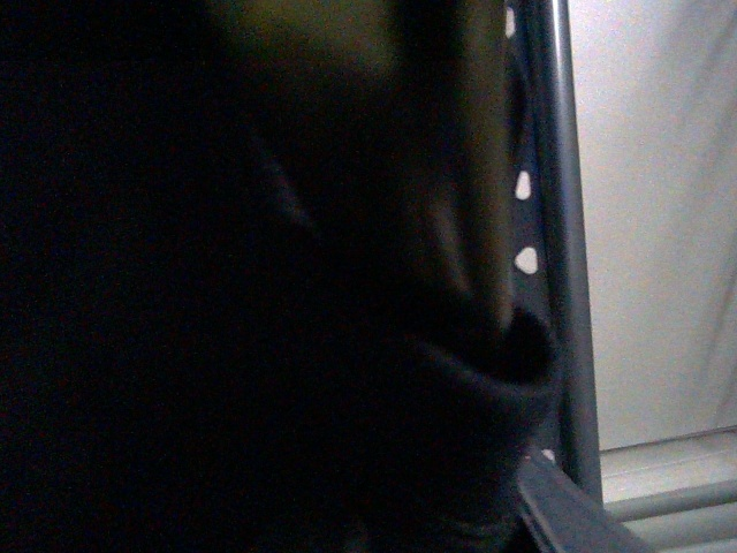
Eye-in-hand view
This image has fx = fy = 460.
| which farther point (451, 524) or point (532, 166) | Point (532, 166). |
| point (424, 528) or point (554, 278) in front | Point (424, 528). |
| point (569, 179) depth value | 0.30 m. |
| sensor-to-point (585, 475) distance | 0.33 m. |
